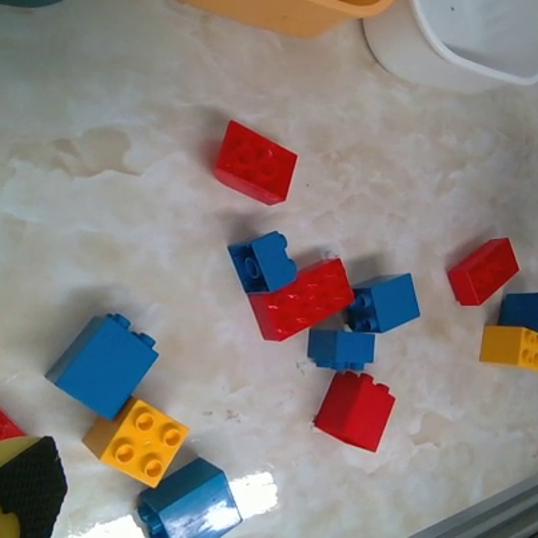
Prompt: If a pointer landed on the blue brick at column 386, row 301 when it was meant for the blue lego at column 107, row 358, which direction would correct it, right or left?
Response: left

Prompt: Sliding the red lego at column 252, row 164 straight sideways in the image until it meets the blue brick at column 386, row 301, which direction would it travel: right or left?
Response: right

Prompt: From the camera's view, does putting your hand on the right side of the yellow brick at column 138, row 443 and pushing move the yellow brick at column 138, row 443 toward the red lego at column 252, row 164?
Response: no

Prompt: Scanning the image from right to left, would you reach the yellow brick at column 138, row 443 before or after the gripper?
Response: after

